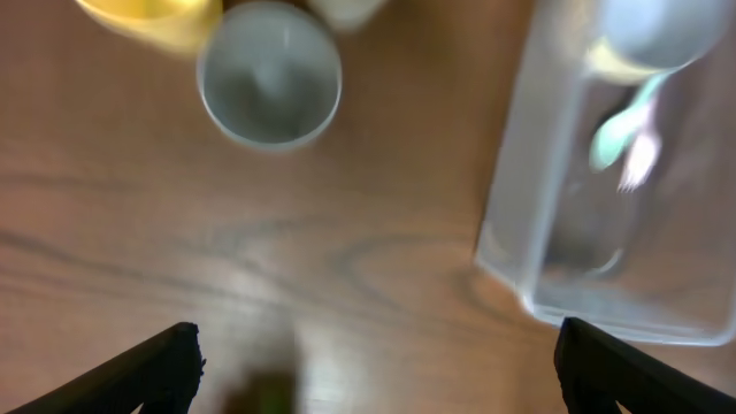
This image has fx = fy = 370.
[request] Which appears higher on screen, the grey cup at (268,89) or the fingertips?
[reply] the grey cup at (268,89)
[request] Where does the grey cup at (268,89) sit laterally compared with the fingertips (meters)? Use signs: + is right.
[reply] -0.078
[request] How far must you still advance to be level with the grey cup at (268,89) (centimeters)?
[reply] 22.2
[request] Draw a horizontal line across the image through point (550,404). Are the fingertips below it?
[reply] no
